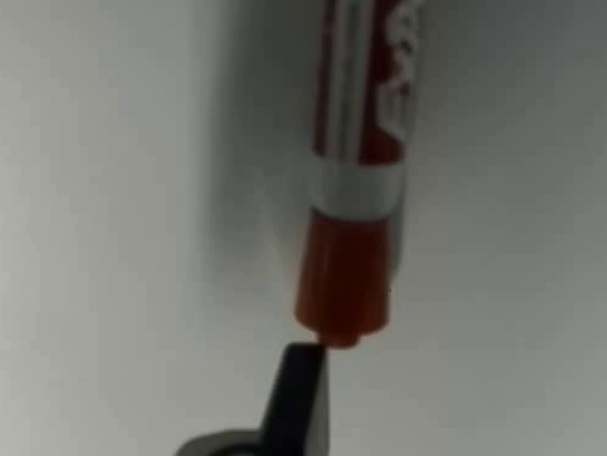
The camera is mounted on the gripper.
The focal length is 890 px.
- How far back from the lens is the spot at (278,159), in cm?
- around 17.6 centimetres
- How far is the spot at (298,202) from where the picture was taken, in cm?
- around 17.9 centimetres
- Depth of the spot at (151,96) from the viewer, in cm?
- around 16.8 centimetres
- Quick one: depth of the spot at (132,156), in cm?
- around 17.2 centimetres
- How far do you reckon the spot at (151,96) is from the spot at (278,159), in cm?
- around 2.6 centimetres
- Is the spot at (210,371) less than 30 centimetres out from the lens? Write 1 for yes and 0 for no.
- 1
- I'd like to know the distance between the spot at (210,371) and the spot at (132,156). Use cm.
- around 4.9 centimetres
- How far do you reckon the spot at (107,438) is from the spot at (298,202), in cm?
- around 6.5 centimetres
